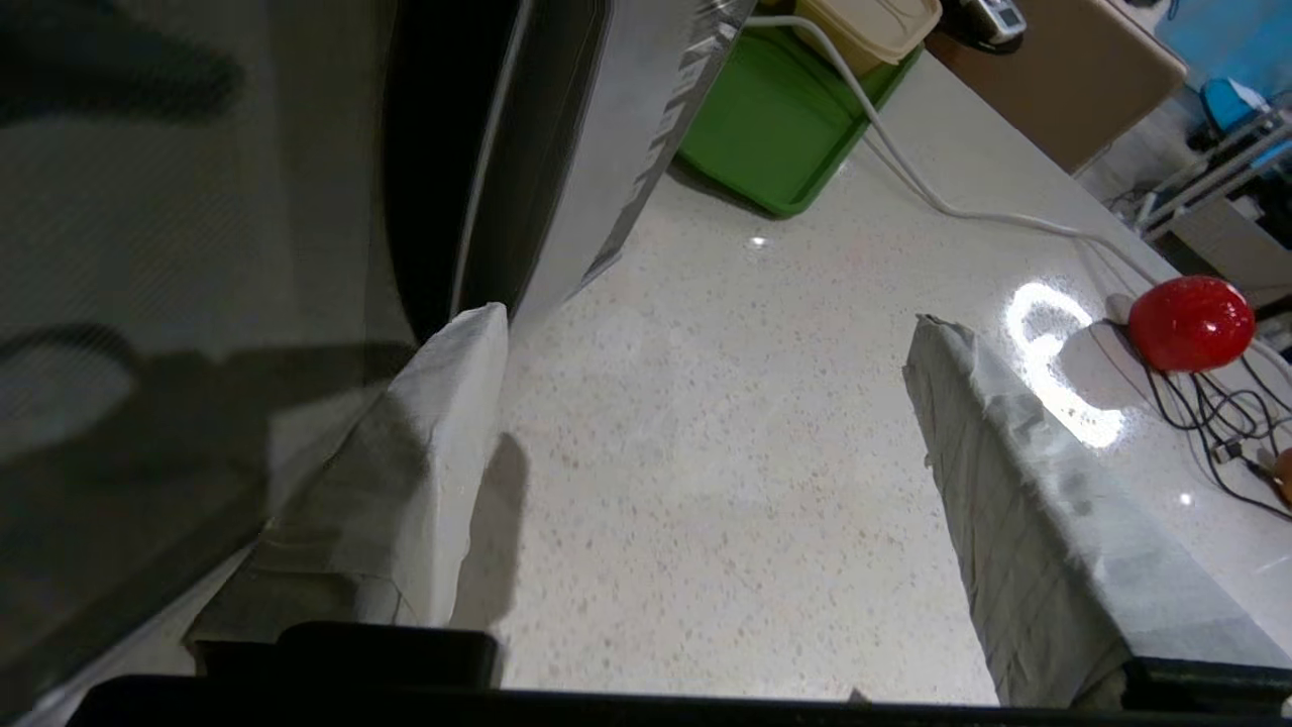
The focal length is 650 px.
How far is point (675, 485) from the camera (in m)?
0.299
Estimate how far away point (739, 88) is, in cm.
45.9
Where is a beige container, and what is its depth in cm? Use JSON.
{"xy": [876, 28], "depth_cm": 50.7}
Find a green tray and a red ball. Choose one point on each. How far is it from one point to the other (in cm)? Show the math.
Green tray: at (778, 124), depth ~ 45.9 cm
Red ball: at (1191, 316), depth ~ 50.0 cm
Offset in the image plane ~ 35.6 cm
Depth offset = 50.0 - 45.9 = 4.1 cm
Straight-line distance = sqrt(offset in the image plane**2 + depth offset**2) = sqrt(35.6**2 + 4.1**2) = 35.8 cm
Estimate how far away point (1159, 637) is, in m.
0.068
